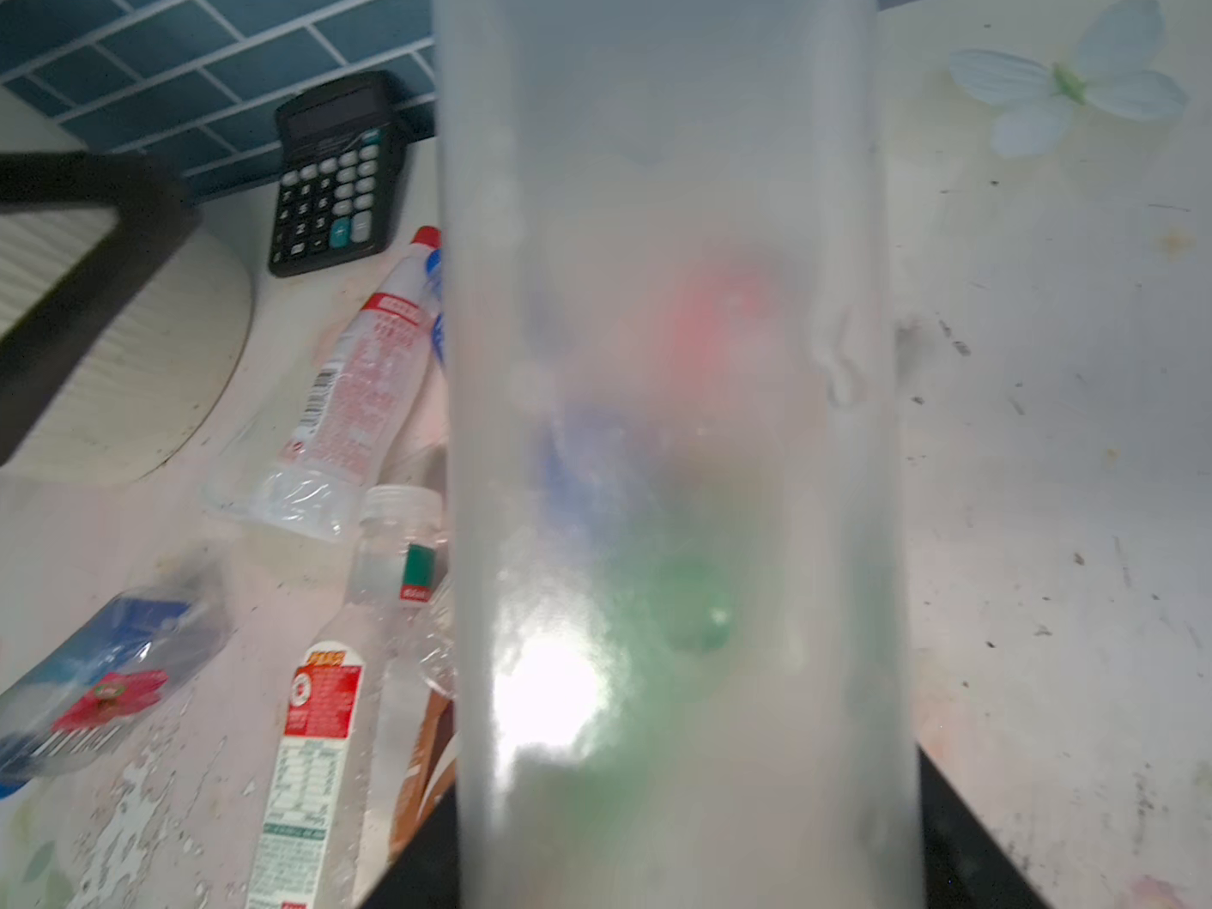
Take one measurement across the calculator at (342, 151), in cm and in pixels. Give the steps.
True span ≈ 15.3 cm
Opposite edges: (337, 264), (346, 77)
Apparent span = √((346 - 337)² + (264 - 77)²) = 187 px
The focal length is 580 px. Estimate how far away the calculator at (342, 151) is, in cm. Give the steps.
Distance from the camera = focal length × true span / apparent span = 580 × 15.3 / 187 = 47.5 cm
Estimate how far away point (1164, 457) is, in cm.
24.3
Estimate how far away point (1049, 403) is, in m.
0.26
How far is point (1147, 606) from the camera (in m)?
0.23
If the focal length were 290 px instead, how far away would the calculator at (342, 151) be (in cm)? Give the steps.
Distance from the camera = focal length × true span / apparent span = 290 × 15.3 / 187 = 23.7 cm
